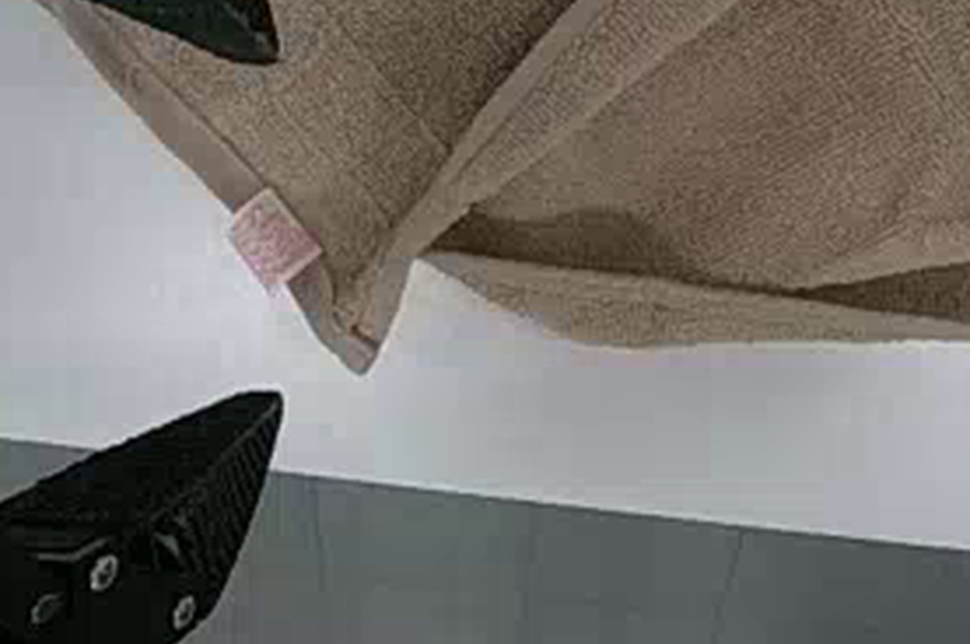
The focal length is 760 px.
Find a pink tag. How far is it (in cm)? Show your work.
Location: (274, 239)
Edges: (243, 203), (296, 273)
Apparent size = sqrt((296 - 243)^2 + (273 - 203)^2) = 88 px
True size: about 2.7 cm
Depth = focal length * true size / apparent size = 760 * 2.7 / 88 = 23.3 cm
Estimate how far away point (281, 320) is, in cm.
28.3
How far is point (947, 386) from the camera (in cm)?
27.7
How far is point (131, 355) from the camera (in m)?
0.295
